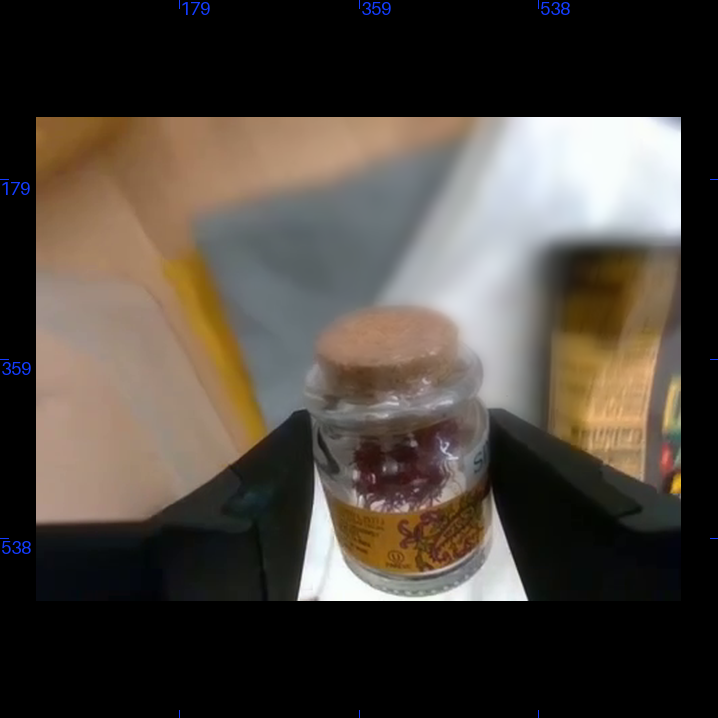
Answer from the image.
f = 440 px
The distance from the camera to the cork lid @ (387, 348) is 8.7 cm.
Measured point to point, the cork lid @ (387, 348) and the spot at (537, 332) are 10.6 cm apart.
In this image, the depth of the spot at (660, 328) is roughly 13.2 cm.
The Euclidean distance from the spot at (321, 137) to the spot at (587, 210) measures 10.4 cm.
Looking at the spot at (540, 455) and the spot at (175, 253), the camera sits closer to the spot at (540, 455).
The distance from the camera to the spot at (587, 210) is 15.9 cm.
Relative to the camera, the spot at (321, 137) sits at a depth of 16.7 cm.
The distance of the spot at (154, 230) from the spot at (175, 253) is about 1.2 cm.
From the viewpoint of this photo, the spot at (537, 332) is 17.1 cm away.
